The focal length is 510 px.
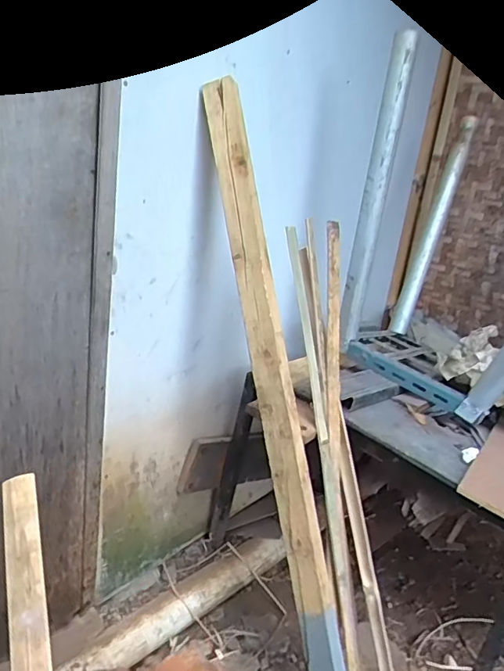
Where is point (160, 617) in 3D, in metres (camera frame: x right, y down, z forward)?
(-0.196, 0.601, 1.088)

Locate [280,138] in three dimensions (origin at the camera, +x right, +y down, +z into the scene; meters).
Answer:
(0.066, -0.458, 1.184)

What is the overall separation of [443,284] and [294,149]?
91.4 cm

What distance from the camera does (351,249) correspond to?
119.8 cm

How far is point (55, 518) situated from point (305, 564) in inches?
17.99

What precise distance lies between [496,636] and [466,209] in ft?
4.376

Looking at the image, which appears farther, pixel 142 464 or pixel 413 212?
pixel 413 212

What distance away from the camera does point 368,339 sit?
4.415 ft

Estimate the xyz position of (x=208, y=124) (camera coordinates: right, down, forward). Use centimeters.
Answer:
(-7.8, -38.1, 92.2)

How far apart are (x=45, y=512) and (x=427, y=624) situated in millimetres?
983

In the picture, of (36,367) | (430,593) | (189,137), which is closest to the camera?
(36,367)

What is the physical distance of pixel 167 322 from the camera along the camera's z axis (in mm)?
1021

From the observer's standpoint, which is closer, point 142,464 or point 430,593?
point 142,464

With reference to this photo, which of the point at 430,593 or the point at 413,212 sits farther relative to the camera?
the point at 413,212

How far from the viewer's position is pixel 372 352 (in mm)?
1222

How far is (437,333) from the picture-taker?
1713mm

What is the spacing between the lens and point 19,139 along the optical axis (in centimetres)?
71.3

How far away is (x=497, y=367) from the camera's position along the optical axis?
102.7 centimetres

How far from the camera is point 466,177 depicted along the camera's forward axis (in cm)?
175.3

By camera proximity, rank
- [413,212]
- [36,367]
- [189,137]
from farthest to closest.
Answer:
[413,212], [189,137], [36,367]

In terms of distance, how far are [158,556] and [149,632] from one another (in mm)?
168

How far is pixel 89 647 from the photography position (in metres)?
1.000

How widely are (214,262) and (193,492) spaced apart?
55.1 cm
